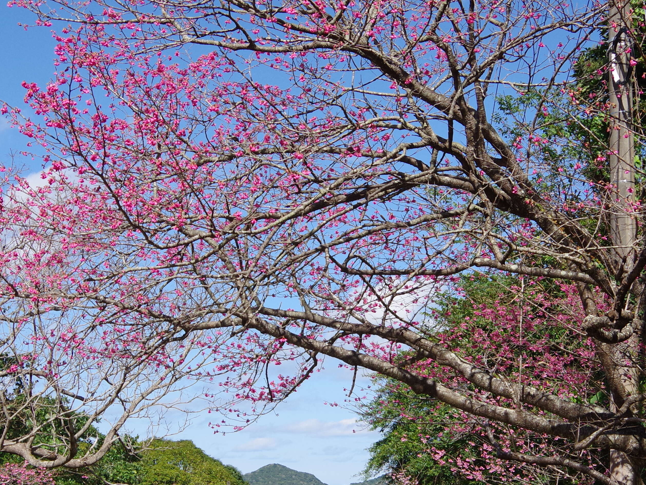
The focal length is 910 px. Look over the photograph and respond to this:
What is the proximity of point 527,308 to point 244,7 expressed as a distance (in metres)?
4.33

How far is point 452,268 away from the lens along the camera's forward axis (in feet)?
22.5

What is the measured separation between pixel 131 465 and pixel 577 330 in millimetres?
25793

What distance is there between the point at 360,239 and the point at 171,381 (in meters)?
3.76

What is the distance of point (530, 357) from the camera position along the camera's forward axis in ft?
38.5

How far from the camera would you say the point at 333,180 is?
6978mm

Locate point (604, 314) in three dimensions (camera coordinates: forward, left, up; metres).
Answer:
(7.85, -2.41, -0.62)

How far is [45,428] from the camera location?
17499 mm

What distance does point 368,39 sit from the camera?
23.0 ft

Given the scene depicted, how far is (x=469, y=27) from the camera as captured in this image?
23.4 ft

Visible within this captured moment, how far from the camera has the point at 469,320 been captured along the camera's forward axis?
989 centimetres

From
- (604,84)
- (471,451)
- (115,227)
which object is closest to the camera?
(115,227)

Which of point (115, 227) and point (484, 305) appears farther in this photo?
point (484, 305)

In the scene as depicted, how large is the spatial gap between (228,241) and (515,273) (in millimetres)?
2105

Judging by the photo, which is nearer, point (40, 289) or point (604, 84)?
point (40, 289)

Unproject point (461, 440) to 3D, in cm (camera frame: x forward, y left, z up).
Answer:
(1538, -236, -339)

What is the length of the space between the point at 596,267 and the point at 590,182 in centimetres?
267

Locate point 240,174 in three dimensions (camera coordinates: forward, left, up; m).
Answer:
(6.98, 0.63, 0.50)

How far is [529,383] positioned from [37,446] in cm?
1033

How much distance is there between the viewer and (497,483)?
15655mm

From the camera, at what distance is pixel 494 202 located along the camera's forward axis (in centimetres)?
714

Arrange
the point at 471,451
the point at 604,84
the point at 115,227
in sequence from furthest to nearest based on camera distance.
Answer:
the point at 471,451 > the point at 604,84 > the point at 115,227

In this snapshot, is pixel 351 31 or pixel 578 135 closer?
pixel 351 31
